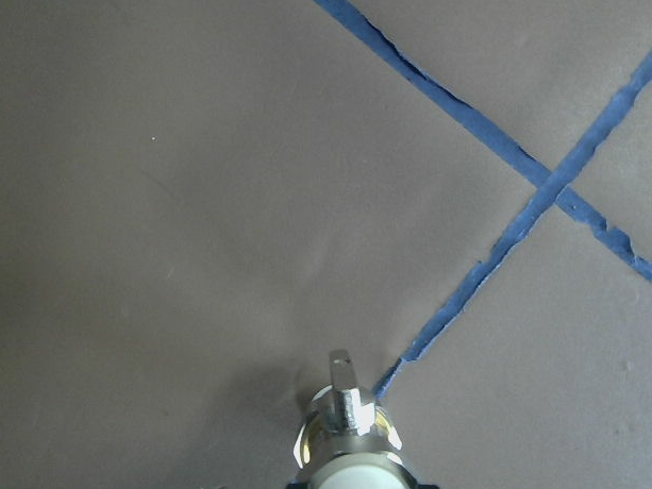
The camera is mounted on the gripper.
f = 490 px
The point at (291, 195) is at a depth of 22.9 cm.
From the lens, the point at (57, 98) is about 22.9 cm away.
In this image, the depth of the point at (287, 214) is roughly 23.0 cm.
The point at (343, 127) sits 22.9 cm from the camera.
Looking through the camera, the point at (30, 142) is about 22.9 cm away.
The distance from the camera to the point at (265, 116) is 22.9 cm.
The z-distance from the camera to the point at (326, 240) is 23.0 cm.
